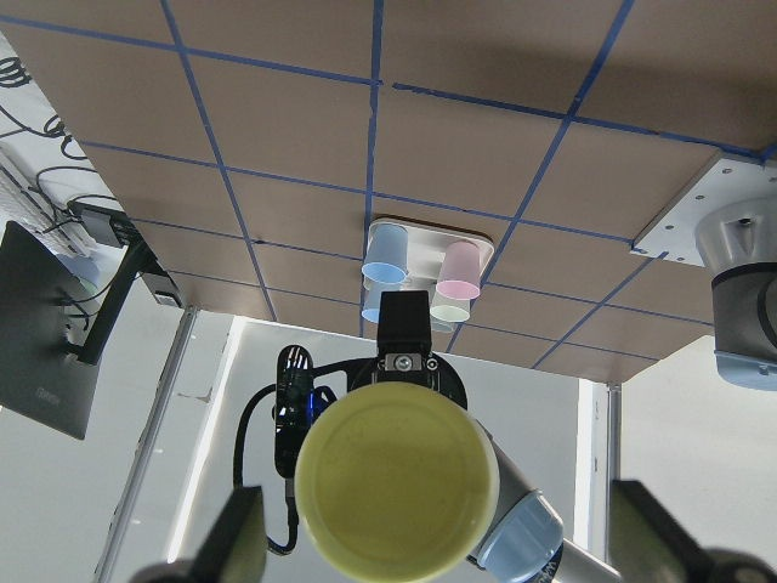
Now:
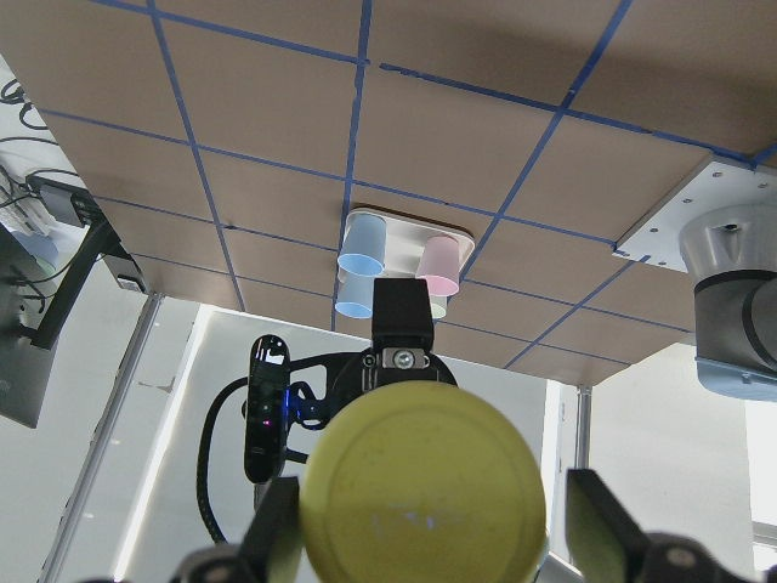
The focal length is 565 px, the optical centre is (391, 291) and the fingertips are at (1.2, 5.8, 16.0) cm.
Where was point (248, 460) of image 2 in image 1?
[278, 460]
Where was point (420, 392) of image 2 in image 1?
[394, 390]
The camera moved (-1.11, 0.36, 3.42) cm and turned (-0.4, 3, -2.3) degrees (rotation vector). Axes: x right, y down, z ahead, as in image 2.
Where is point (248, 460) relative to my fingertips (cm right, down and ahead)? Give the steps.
Same point in image 1: (278, 460)
Lens distortion: small
Corrected for the turn = (278, 460) rotated by (0.4, -3, 2.3) degrees = (240, 452)
Parallax in x = 240 - 248 = -8 px, too small to triangulate
Depth by eye ≈ 36.0 cm
Right of the camera = (x - centre x) · depth / focal length = (248 - 391) · 36.0 / 565 = -9.1 cm
Down from the camera = (y - centre y) · depth / focal length = (460 - 291) · 36.0 / 565 = 10.8 cm
From the fingertips = (right, down, depth) - fingertips = (-9.1, 10.8, 36.0) - (1.2, 5.8, 16.0) = (-10.3, 5.0, 20.0) cm
Between the fingers? no
